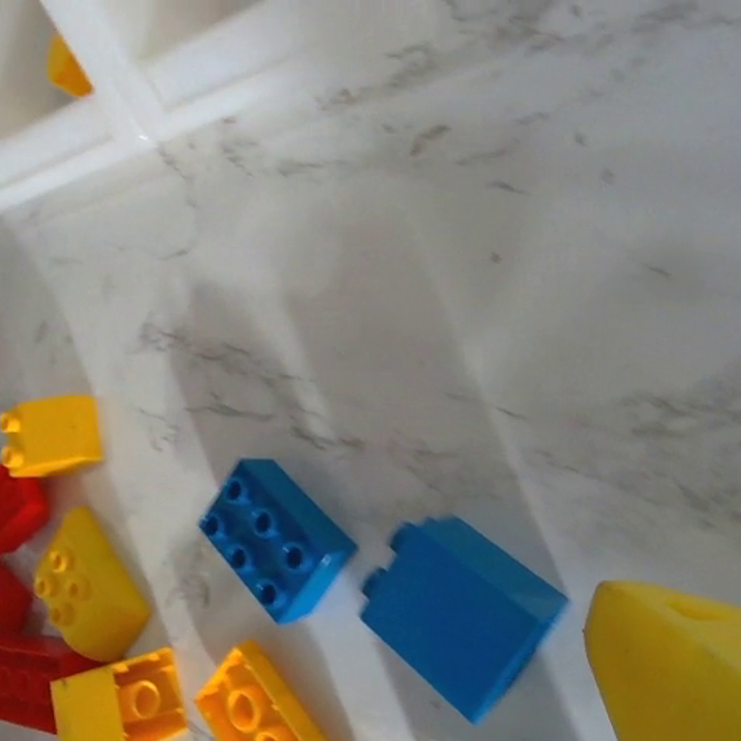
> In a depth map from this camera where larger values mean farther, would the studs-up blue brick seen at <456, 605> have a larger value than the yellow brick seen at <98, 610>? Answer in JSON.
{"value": "no"}
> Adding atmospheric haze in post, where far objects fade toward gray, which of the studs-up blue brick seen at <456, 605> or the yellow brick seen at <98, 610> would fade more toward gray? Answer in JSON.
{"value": "the yellow brick"}
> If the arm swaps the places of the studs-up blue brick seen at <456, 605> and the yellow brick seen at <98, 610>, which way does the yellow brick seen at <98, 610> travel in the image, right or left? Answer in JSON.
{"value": "right"}
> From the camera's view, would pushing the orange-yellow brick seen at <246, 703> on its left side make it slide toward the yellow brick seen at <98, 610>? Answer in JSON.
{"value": "no"}
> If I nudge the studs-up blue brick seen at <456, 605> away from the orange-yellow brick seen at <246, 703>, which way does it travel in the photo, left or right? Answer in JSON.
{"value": "right"}
